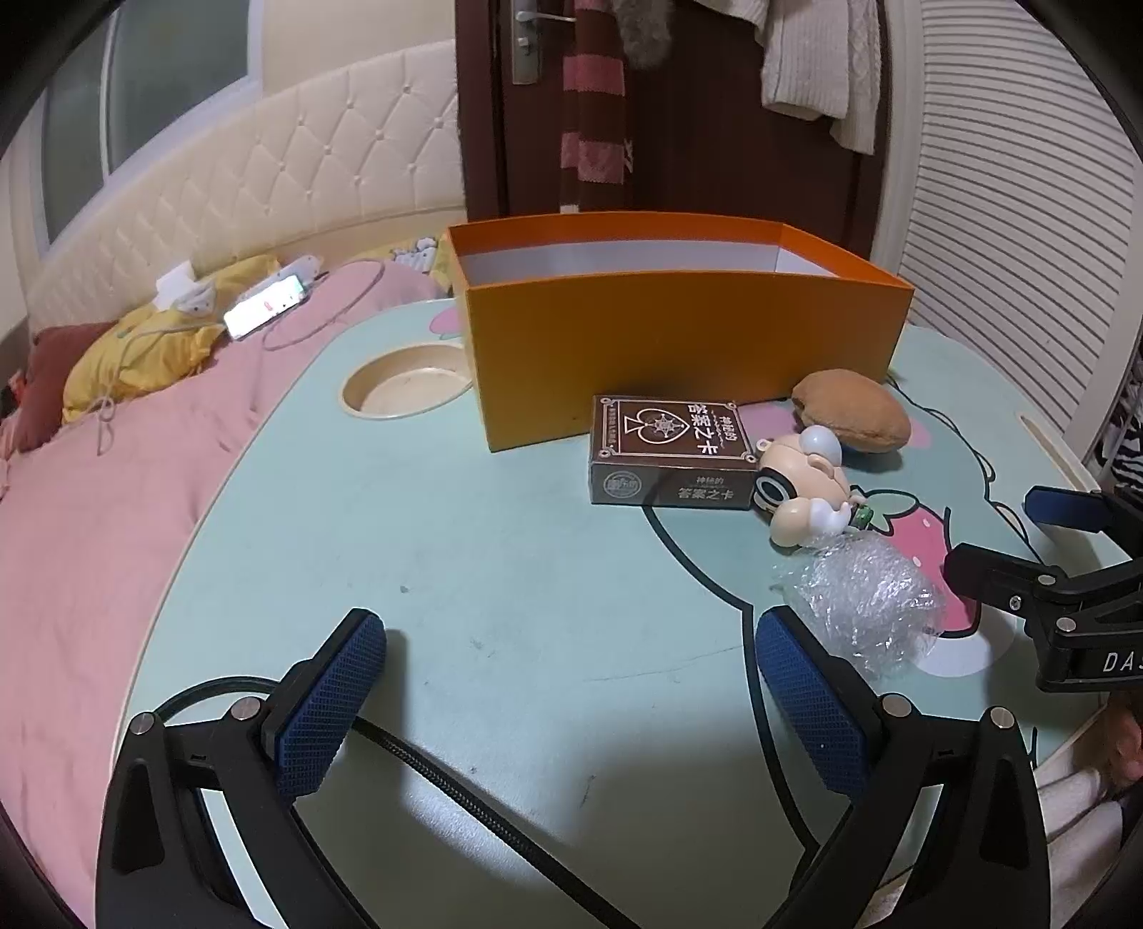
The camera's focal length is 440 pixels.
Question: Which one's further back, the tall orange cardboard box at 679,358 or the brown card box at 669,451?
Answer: The tall orange cardboard box.

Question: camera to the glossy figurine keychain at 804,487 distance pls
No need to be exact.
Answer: About 12 centimeters.

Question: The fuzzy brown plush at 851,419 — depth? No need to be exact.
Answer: About 15 centimeters.

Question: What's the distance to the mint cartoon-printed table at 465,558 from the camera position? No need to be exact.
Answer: About 13 centimeters.

